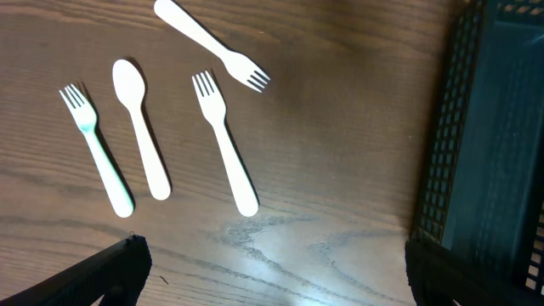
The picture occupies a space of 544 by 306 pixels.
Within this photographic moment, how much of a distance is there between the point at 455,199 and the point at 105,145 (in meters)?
0.36

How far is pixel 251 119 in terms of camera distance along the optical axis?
0.30 m

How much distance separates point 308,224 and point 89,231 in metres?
0.25

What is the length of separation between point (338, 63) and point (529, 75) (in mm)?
188

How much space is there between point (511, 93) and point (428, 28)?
0.344ft

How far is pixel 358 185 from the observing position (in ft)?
0.96

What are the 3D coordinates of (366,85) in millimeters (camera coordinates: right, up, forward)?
(98, 72, 292)

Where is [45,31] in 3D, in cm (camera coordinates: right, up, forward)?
(-27.1, 14.5, 32.4)

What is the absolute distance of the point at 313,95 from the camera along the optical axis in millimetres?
297

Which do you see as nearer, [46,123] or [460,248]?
[460,248]

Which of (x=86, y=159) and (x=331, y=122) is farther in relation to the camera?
(x=86, y=159)

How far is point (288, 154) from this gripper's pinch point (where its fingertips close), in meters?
0.21

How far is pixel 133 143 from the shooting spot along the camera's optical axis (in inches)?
12.35

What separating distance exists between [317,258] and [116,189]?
0.24m

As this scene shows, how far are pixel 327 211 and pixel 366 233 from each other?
0.154 feet

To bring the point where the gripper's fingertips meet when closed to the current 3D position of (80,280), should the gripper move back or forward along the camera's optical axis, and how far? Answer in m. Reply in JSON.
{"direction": "back", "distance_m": 0.031}

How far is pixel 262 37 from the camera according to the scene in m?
0.30

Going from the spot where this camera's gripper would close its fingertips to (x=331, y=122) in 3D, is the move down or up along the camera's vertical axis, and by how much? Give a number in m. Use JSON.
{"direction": "up", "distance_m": 0.066}

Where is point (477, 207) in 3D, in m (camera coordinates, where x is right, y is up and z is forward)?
(0.206, -0.055, 0.277)

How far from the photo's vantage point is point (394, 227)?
289 mm

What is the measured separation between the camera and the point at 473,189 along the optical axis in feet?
0.91

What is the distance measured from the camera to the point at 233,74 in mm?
302

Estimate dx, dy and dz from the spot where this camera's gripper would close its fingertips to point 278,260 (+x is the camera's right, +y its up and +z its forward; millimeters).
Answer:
(6, -83, 204)

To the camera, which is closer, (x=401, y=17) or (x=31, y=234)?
(x=401, y=17)

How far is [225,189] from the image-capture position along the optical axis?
30.4cm
